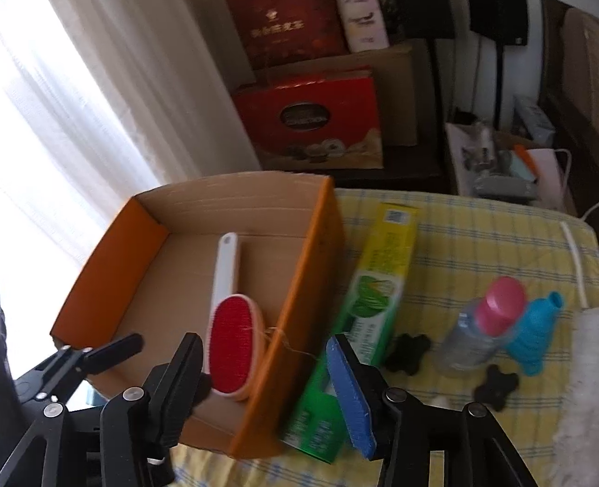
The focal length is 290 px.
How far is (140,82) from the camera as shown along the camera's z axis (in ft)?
1.133

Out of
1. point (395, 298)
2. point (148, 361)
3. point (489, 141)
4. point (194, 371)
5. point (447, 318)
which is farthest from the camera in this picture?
point (489, 141)

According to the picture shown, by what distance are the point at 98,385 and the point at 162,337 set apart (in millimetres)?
122

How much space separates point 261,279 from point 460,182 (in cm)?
46.5

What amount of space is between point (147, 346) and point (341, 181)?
1.831 ft

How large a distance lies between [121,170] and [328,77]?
1.461 feet

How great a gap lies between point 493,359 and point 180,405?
0.266m

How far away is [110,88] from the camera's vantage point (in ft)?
0.895

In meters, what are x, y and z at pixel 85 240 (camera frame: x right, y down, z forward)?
(-0.368, -0.013, 0.398)

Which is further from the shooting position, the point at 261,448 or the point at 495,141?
the point at 495,141

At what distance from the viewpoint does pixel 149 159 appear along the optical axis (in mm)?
367

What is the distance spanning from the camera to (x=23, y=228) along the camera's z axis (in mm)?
291

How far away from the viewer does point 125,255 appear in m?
0.360

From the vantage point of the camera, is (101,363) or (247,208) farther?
(247,208)

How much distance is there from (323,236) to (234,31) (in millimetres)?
580

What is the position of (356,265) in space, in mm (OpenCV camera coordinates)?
(62, 24, 309)

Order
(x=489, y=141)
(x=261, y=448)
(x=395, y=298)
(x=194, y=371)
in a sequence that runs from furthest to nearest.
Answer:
(x=489, y=141)
(x=395, y=298)
(x=261, y=448)
(x=194, y=371)

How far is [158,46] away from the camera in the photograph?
354 millimetres

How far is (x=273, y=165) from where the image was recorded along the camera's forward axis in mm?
735

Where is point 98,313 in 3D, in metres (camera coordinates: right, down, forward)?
(-0.272, 0.093, 0.311)

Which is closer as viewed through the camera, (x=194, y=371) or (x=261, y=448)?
(x=194, y=371)

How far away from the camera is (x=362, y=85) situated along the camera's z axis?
51.2cm

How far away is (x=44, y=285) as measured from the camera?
0.337 m
